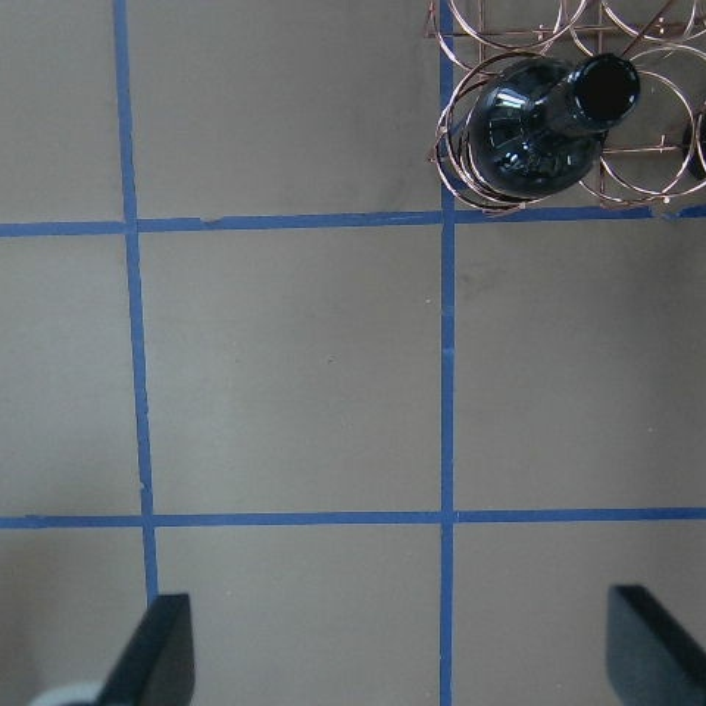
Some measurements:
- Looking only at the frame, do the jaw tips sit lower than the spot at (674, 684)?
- No
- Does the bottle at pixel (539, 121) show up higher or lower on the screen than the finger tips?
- Higher
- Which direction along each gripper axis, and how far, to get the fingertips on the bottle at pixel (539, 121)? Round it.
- Right 3 in, up 6 in and forward 7 in
